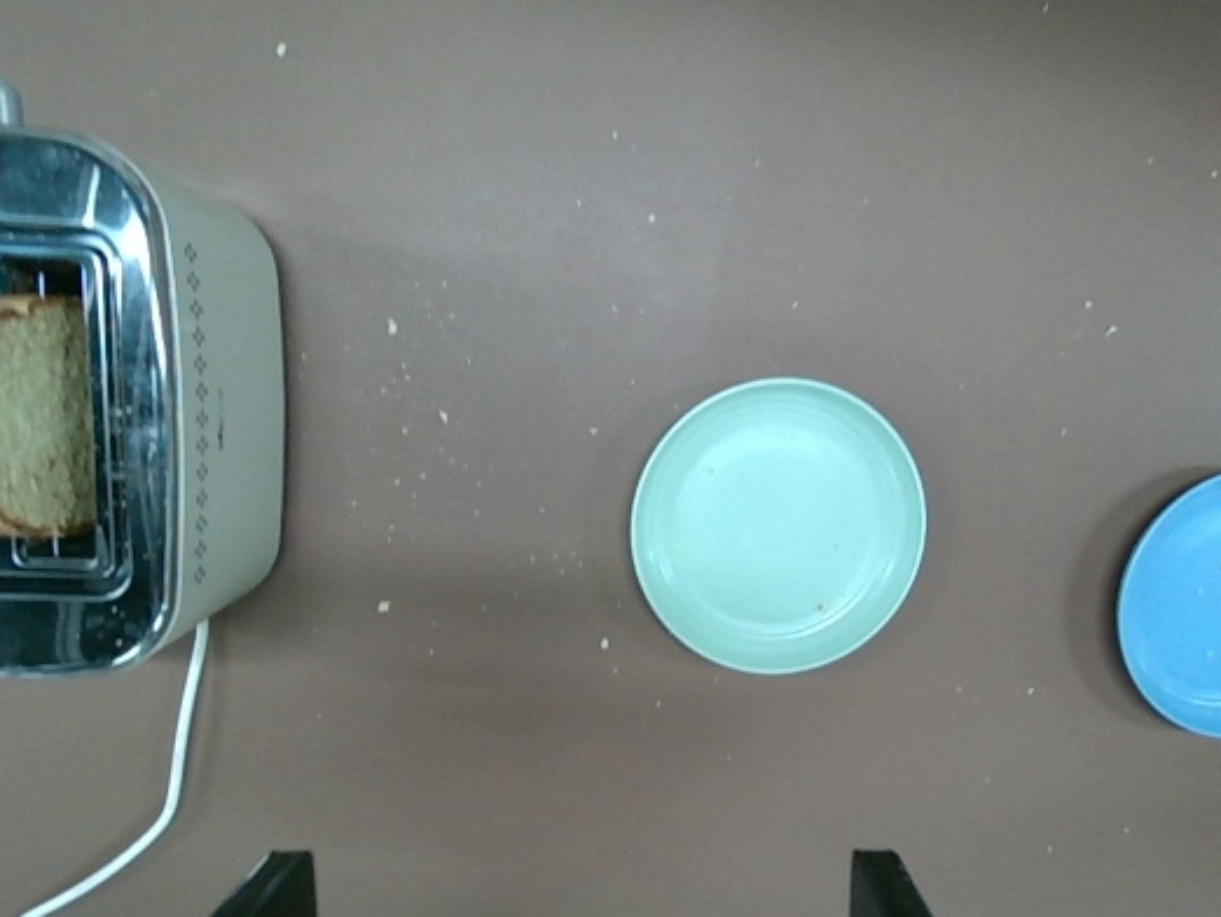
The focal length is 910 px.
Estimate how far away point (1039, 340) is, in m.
0.615
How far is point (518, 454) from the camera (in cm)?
60.3
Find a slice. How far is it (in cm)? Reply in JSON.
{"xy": [10, 359], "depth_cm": 37.5}
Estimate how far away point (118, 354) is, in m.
0.403
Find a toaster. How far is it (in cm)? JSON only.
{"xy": [5, 207], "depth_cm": 38.7}
